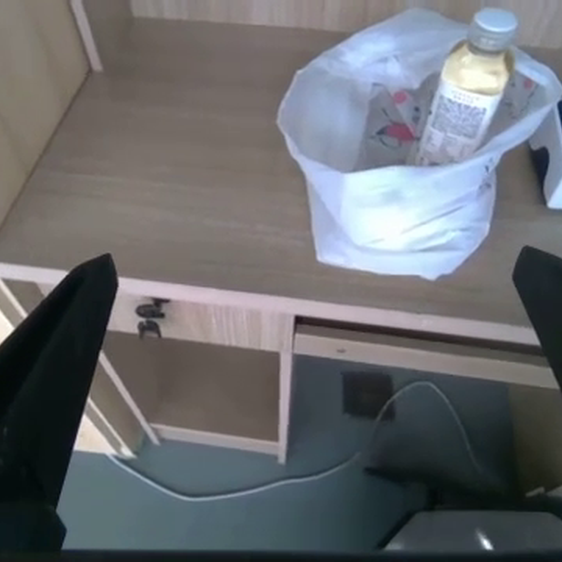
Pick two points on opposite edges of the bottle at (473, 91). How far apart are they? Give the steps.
Real size ≈ 5.7 cm
Edges: (440, 79), (499, 101)
Size in pixels = √((499 − 440)² + (101 − 79)²) = 63 px
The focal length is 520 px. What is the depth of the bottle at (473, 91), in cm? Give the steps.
Distance = focal length × real size / size in pixels = 520 × 5.7 / 63 = 47.0 cm
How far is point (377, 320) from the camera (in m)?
0.50
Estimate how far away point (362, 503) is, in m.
1.06
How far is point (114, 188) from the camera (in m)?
0.58
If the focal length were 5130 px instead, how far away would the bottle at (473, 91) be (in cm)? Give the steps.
Distance = focal length × real size / size in pixels = 5130 × 5.7 / 63 = 464.1 cm
